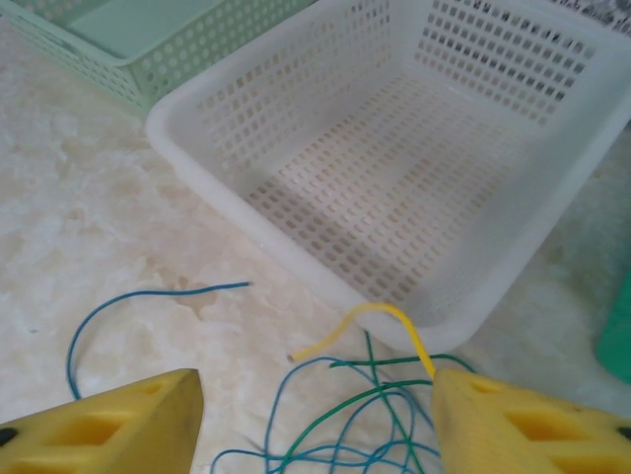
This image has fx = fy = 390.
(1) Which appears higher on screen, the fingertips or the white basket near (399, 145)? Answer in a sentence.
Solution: The white basket near (399, 145) is higher in the picture.
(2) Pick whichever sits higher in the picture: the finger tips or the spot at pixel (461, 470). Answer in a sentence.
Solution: The finger tips are higher in the picture.
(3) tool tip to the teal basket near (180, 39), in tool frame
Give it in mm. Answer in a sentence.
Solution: Travel 132 mm left, 87 mm up and 359 mm forward.
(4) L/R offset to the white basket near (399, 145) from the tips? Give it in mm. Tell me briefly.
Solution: Looks like 86 mm right.
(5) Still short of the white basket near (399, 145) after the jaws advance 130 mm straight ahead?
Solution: yes
